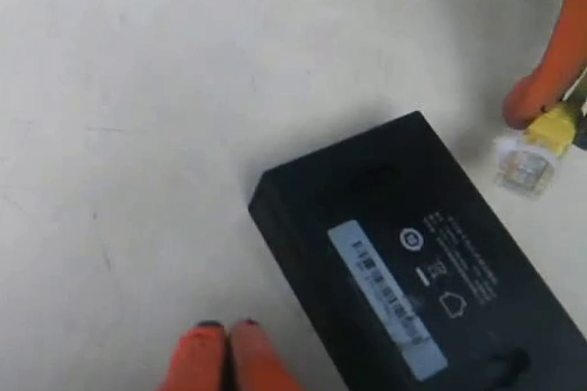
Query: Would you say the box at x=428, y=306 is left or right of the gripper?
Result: Right
